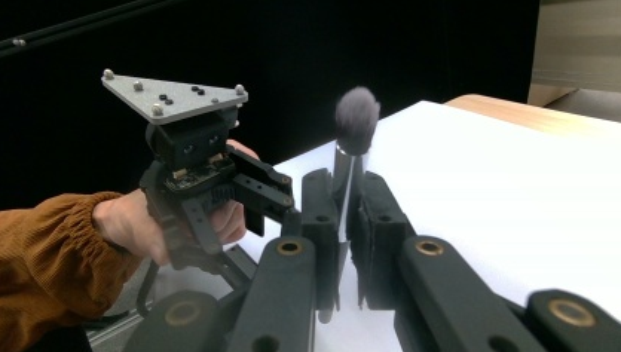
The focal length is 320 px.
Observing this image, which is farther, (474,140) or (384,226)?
(474,140)

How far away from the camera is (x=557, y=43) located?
4.352ft

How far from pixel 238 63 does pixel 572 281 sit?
81.6 cm

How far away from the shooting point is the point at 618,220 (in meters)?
0.264

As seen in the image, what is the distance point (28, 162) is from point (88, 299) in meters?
0.812

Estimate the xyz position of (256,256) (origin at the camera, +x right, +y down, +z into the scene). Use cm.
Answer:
(-6.0, 8.9, 35.7)

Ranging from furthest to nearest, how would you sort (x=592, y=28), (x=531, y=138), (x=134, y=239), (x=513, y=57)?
(x=592, y=28) > (x=513, y=57) > (x=531, y=138) > (x=134, y=239)

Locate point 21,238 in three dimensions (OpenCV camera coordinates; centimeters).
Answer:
(-24.7, 5.3, 27.5)

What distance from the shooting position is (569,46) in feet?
4.241

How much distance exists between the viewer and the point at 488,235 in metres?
0.290

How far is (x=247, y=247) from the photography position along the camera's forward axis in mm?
374

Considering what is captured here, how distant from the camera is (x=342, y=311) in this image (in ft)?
0.877

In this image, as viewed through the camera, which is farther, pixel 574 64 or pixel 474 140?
pixel 574 64

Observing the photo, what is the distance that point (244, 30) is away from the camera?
82.3 centimetres

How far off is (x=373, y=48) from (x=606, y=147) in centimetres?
66.8

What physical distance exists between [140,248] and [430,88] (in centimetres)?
99.6

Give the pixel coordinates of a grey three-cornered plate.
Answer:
(174,95)

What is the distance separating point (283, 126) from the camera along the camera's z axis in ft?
3.086
